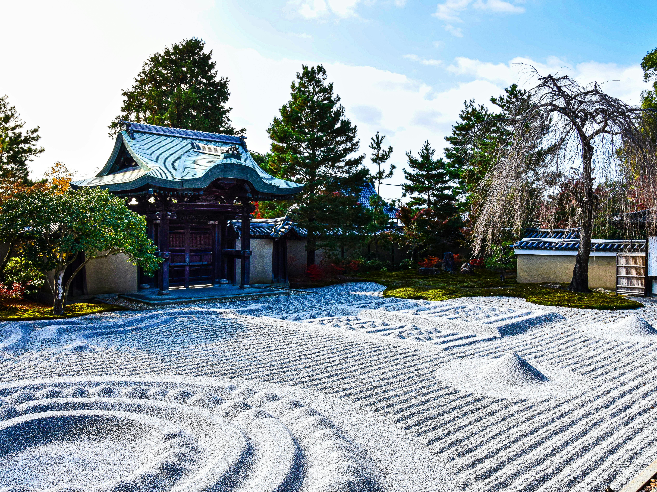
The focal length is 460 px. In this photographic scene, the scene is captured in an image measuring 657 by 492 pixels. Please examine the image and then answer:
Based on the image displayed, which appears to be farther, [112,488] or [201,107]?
[201,107]

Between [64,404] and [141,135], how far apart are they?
1194 cm

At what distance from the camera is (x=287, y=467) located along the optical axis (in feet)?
11.0

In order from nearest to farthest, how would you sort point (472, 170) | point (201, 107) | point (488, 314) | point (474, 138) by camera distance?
point (488, 314) → point (474, 138) → point (472, 170) → point (201, 107)

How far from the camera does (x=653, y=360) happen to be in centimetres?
659

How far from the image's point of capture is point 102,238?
973 cm

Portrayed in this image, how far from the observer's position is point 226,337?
25.8 ft

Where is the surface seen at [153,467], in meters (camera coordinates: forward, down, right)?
(3.32, 1.60, -1.27)

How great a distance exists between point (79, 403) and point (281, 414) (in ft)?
6.63

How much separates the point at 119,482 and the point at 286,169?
15132mm

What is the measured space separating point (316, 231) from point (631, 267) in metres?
10.1

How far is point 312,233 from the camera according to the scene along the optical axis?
17412 millimetres

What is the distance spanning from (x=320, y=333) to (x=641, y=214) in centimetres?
974

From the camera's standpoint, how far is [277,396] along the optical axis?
4901mm

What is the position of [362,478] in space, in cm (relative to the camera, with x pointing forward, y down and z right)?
(320, 161, 23)

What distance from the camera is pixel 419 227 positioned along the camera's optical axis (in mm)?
21055

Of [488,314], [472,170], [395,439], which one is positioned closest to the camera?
[395,439]

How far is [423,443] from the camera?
387 cm

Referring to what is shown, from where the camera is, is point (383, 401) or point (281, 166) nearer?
point (383, 401)

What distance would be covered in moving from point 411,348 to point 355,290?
811cm

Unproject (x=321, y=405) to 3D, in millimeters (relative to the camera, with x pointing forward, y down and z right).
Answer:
(4724, 1635, -71)

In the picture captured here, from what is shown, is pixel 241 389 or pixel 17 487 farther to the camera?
pixel 241 389

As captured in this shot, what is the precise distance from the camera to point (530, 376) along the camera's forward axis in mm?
5587
